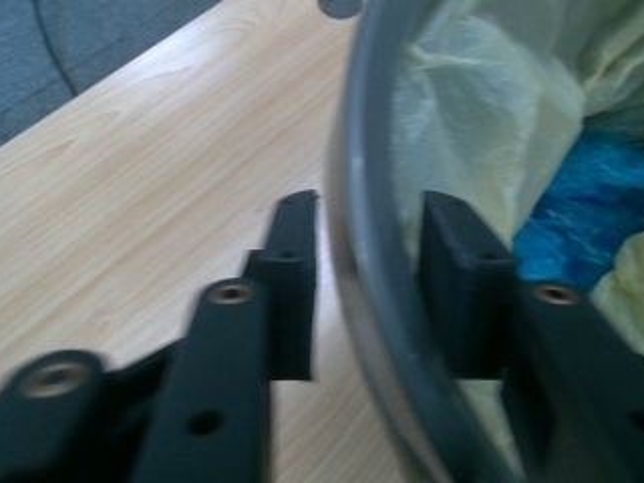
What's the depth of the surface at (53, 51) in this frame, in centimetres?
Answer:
121.4 centimetres
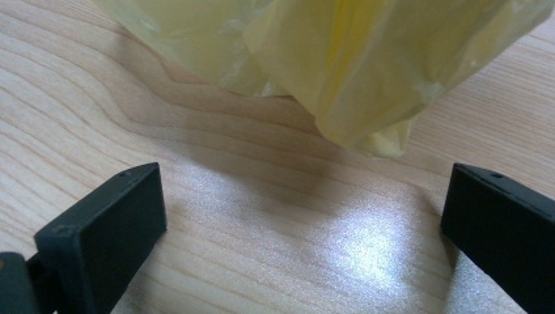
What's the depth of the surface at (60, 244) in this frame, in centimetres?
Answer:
5.4 centimetres
